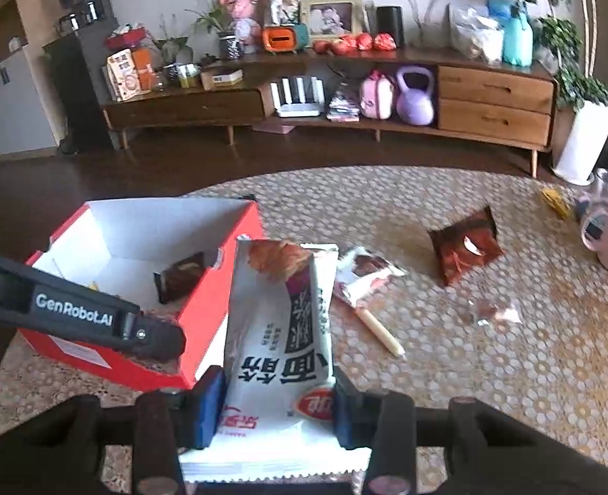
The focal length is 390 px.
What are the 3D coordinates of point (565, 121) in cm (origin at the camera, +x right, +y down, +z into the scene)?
(111.8, -55.5, 135.0)

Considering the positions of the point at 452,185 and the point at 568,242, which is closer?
the point at 568,242

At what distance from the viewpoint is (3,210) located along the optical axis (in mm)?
2119

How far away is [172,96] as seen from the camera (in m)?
2.016

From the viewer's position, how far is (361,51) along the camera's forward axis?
1655mm

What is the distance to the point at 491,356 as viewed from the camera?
36.4 cm

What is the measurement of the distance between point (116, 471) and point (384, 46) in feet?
6.023

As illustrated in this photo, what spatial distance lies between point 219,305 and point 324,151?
1643 mm

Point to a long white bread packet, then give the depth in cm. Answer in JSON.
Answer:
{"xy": [279, 313], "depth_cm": 14.9}

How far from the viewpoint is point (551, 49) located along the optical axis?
133.0 cm

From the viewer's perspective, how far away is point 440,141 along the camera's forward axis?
187.1 centimetres

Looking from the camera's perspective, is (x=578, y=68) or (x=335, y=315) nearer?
(x=335, y=315)

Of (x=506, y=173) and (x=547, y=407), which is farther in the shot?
(x=506, y=173)

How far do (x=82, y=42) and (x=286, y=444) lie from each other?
105.53 inches

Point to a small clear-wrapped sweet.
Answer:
(493, 313)

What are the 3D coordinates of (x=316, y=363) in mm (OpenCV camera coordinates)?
(4, 38, 126)

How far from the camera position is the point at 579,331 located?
1.203 feet

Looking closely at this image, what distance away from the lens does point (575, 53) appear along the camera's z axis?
49.13 inches

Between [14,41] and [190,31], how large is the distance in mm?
1661
